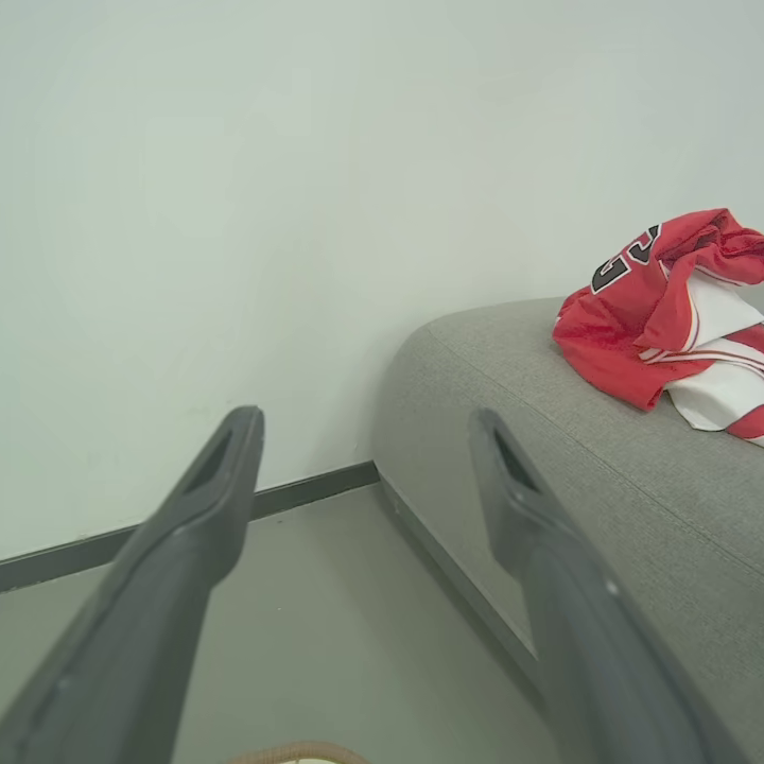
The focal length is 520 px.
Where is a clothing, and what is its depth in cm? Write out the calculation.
Position in the image: (659, 330)
Edge pixels: (674, 402), (736, 221)
Size in the image = √((736 - 674)² + (402 - 221)²) = 191 px
Physical size ≈ 19.2 cm
Distance from the camera = focal length · physical size / size in the image = 520 · 19.2 / 191 = 52.3 cm
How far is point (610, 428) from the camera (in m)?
0.492
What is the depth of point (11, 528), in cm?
61.4
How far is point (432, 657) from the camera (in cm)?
64.4
